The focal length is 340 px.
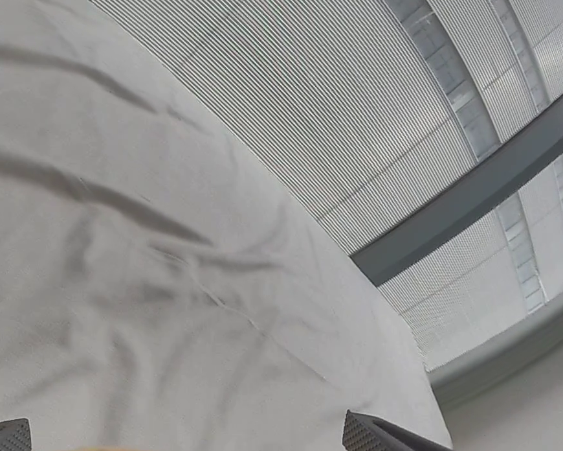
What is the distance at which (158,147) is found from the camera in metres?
0.447

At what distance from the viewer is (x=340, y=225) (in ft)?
4.379

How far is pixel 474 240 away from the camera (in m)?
1.451

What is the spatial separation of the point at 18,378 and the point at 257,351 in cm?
24.4

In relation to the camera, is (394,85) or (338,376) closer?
(338,376)

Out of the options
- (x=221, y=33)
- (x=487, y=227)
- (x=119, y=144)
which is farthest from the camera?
(x=487, y=227)

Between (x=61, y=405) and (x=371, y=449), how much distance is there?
162 mm

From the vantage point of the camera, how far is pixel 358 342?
679 mm

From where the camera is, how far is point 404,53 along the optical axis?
1045mm

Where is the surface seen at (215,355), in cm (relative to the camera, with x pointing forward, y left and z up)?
(28.1, 5.5, -11.5)

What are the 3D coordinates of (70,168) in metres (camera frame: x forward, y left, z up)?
(0.256, 0.183, 0.055)

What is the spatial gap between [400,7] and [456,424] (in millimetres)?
1984

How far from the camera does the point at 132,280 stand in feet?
0.816

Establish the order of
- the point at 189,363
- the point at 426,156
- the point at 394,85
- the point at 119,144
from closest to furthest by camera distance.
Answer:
the point at 189,363 < the point at 119,144 < the point at 394,85 < the point at 426,156

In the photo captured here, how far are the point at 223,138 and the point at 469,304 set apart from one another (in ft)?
4.763

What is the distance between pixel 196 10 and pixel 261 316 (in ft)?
2.996

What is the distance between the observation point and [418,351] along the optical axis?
1370mm

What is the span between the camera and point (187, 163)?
50.0 cm

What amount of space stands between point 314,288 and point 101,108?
1.563ft

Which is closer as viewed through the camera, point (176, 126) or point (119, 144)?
point (119, 144)

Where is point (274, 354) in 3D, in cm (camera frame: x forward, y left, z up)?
(36.4, 0.4, -14.2)

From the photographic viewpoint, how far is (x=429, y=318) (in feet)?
5.314

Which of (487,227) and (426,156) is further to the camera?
(487,227)
